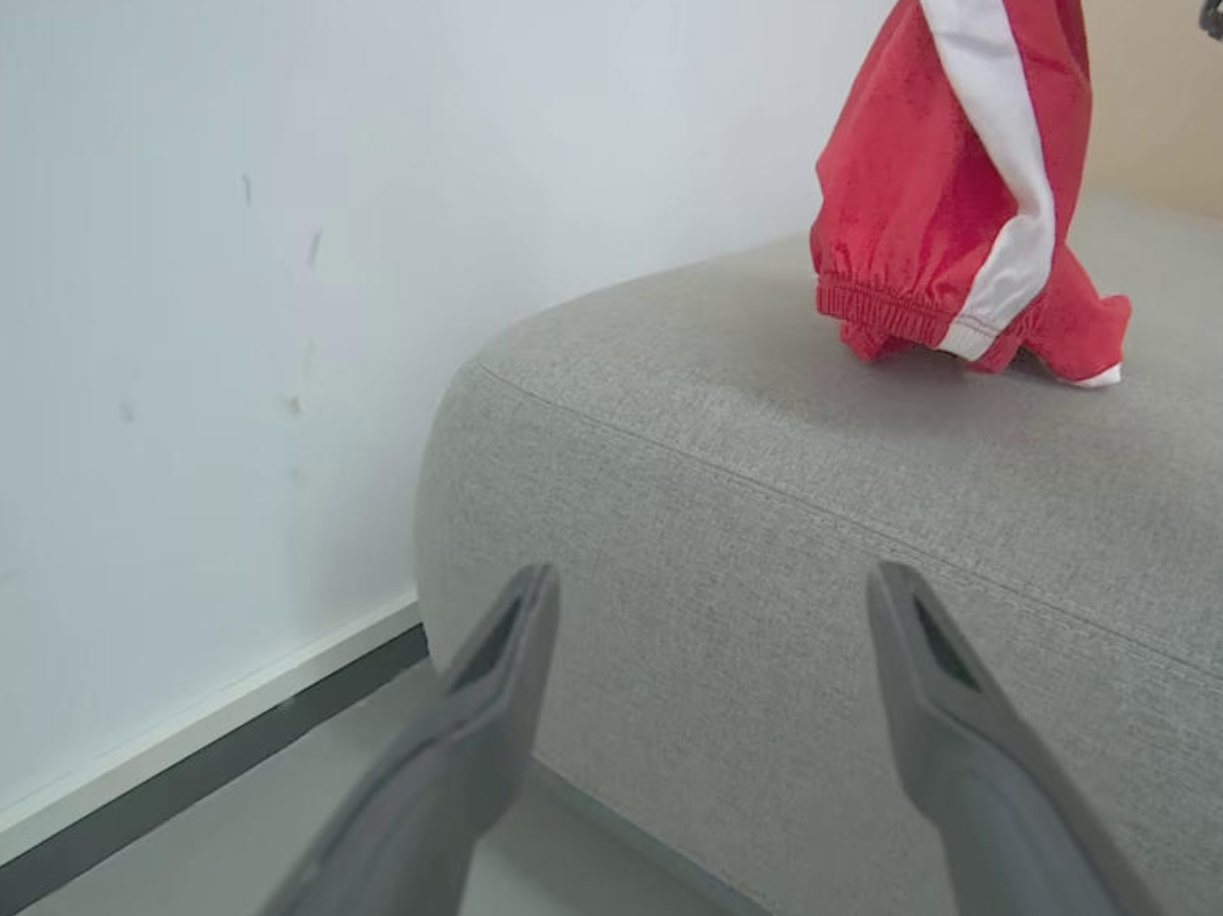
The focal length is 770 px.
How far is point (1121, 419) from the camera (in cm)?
35.8
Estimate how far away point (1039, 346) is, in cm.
36.3
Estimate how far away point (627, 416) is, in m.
0.366
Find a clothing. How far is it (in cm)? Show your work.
Location: (952, 162)
Endpoints: (819, 168), (1081, 168)
Span in pixels = 1081 - 819 = 262 px
Real span: about 10.5 cm
Distance = focal length * real span / span in pixels = 770 * 10.5 / 262 = 30.9 cm
